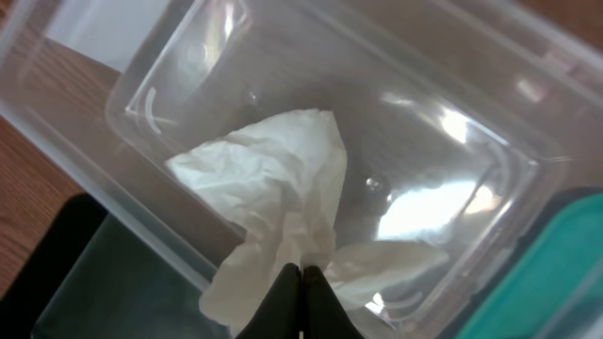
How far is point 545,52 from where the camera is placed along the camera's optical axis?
0.719ft

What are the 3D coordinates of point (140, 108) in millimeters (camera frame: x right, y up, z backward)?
(-139, 53, -262)

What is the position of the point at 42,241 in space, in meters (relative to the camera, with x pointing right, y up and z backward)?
(-0.196, -0.054, -0.229)

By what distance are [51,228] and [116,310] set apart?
92 mm

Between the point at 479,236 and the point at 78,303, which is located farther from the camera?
the point at 78,303

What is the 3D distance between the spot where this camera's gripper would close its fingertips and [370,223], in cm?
14.8

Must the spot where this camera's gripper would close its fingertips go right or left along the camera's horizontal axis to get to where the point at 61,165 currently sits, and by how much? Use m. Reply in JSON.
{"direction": "left", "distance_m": 0.128}

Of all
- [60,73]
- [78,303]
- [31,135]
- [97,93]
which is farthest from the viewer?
[78,303]

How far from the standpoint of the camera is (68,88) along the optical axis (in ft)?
0.69

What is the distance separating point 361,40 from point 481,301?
0.21m

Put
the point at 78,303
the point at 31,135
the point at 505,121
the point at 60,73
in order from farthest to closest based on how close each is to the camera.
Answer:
the point at 78,303, the point at 505,121, the point at 60,73, the point at 31,135

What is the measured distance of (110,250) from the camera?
0.27 m

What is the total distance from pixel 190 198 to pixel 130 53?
122mm

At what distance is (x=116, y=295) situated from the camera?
10.50 inches

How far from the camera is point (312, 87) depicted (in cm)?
24.2

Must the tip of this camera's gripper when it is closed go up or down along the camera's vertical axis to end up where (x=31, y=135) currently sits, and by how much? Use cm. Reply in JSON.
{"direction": "up", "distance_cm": 5.3}

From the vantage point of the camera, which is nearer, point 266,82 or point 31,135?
point 31,135

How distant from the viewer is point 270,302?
0.07m

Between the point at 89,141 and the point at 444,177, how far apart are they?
0.30 meters

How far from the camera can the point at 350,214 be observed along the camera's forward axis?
0.24 meters

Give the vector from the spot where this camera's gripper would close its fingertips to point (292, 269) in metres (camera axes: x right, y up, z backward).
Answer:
(-0.002, 0.005, 0.008)

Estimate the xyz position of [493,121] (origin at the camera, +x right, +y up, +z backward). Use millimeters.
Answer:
(138, 36, -220)

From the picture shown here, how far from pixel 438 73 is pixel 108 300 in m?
0.33

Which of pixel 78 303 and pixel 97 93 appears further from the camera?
pixel 78 303

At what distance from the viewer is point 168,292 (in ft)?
0.85

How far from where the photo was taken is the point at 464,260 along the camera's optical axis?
8.71 inches

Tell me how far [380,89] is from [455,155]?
0.243 ft
